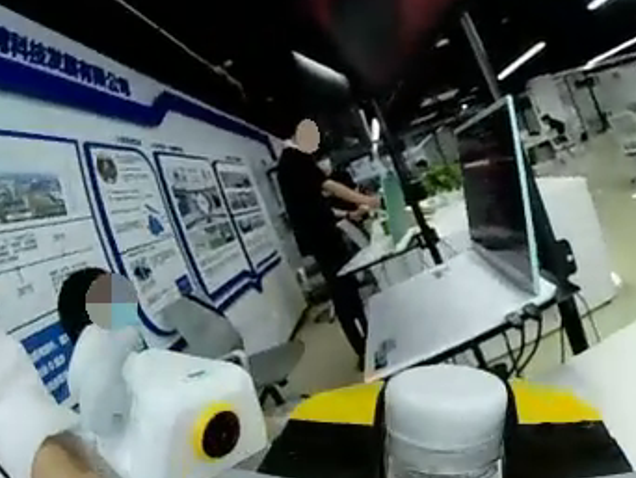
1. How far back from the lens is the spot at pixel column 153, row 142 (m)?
I'd estimate 2.585 meters.
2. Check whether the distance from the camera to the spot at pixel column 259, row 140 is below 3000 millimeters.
nope
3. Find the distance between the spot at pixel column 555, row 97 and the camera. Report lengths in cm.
Maybe 418.8 centimeters.
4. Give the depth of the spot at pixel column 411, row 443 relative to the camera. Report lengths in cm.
Somewhere near 9.1 centimeters.
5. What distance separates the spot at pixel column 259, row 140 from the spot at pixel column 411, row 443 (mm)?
Around 5442 millimeters, point to point.
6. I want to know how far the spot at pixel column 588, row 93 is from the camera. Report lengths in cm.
The camera is 393.9 centimeters from the spot at pixel column 588, row 93.
